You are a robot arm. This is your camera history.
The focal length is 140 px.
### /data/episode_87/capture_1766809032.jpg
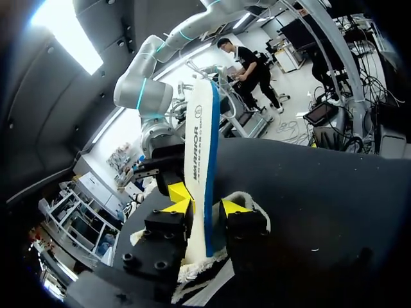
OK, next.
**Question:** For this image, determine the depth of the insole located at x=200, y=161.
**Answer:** In this image, the depth of the insole located at x=200, y=161 is roughly 11.2 cm.

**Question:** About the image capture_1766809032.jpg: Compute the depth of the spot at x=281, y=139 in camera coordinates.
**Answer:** The estimated depth of the spot at x=281, y=139 from the camera is 139.6 cm.

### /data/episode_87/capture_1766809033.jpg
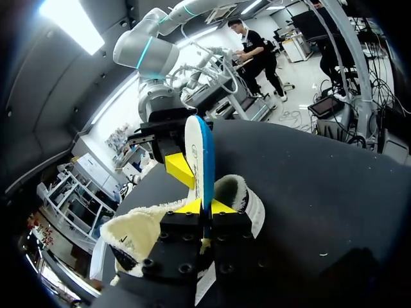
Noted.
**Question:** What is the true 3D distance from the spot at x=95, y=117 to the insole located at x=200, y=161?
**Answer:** Measured in 3D, the distance from the spot at x=95, y=117 to the insole located at x=200, y=161 is 517.1 cm.

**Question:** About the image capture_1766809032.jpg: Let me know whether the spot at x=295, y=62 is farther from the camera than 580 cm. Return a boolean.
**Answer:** false

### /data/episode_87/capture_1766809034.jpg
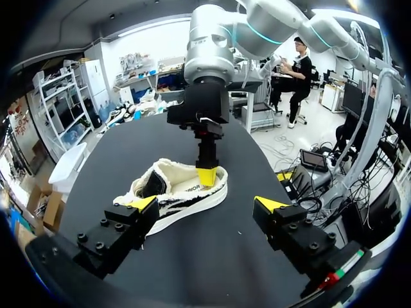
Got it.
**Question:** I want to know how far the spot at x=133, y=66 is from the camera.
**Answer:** The camera is separated from the spot at x=133, y=66 by 334.5 cm.

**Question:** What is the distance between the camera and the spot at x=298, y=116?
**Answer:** In this image, the depth of the spot at x=298, y=116 is roughly 190.3 cm.

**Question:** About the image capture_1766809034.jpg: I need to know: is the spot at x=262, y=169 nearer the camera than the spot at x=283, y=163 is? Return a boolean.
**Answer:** true

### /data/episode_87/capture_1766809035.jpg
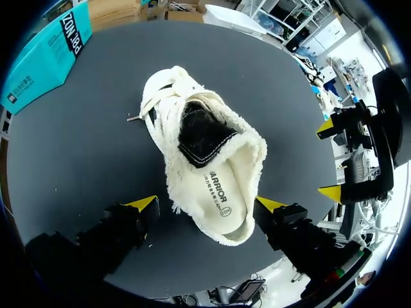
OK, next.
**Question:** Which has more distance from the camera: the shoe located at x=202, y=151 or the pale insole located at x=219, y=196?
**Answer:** Checking the pale insole located at x=219, y=196 against the shoe located at x=202, y=151, the farther from the camera turns out to be the pale insole.

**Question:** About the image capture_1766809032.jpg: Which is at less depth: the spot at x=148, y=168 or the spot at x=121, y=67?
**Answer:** The nearer to the camera, of the spot at x=148, y=168 and the spot at x=121, y=67, is the spot at x=148, y=168.

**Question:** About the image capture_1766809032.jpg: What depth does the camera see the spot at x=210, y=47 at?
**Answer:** The distance between the lens and the spot at x=210, y=47 is 419.4 cm.

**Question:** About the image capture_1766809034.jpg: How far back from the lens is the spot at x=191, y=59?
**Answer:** The range from the camera to the spot at x=191, y=59 is 19.5 cm.

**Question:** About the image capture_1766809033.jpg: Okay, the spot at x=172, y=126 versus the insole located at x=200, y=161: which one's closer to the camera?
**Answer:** Between the spot at x=172, y=126 and the insole located at x=200, y=161, the one closer to the camera is the insole located at x=200, y=161.

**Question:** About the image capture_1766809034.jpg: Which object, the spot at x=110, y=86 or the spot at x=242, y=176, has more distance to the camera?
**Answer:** Between the spot at x=242, y=176 and the spot at x=110, y=86, the one that lies farther from the camera is the spot at x=110, y=86.

